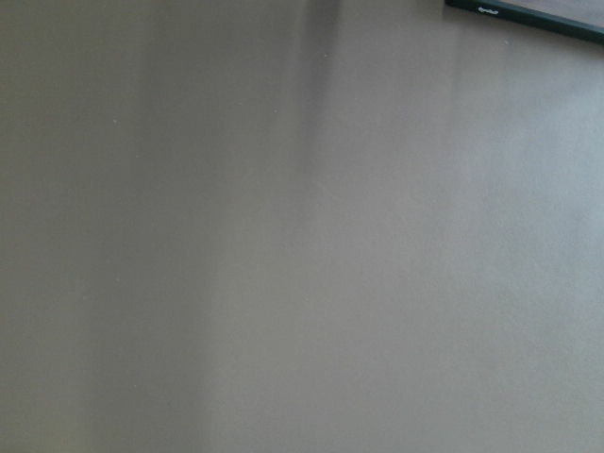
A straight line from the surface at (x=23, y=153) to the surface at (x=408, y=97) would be 29.6 cm long.
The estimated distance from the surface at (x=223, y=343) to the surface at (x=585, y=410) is 30.8 cm.
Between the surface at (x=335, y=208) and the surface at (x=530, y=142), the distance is 16.8 cm.
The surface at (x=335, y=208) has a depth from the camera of 34.4 cm.
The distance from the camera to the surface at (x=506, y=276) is 35.6 cm.
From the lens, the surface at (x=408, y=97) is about 34.5 cm away.
